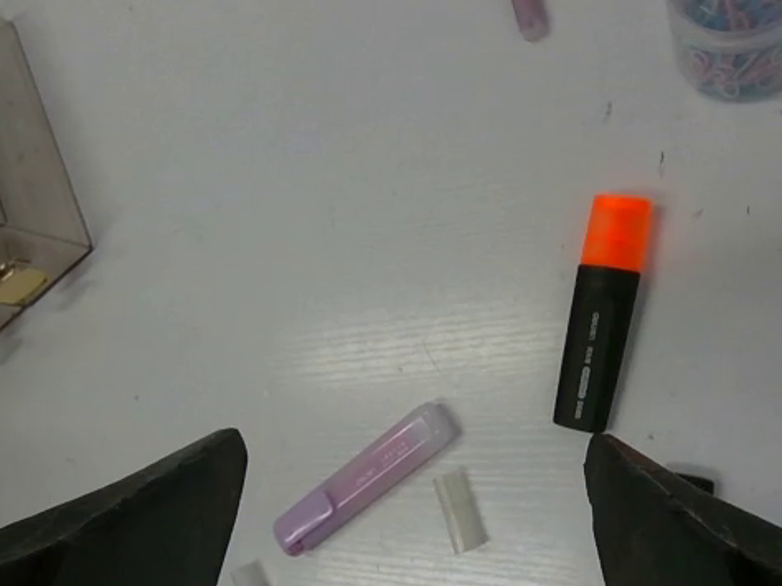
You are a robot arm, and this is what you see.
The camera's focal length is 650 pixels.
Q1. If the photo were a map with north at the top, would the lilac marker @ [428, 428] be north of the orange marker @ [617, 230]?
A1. no

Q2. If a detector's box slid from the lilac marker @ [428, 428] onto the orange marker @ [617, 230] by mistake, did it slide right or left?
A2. right

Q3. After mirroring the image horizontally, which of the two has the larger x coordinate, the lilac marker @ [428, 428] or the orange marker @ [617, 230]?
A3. the lilac marker

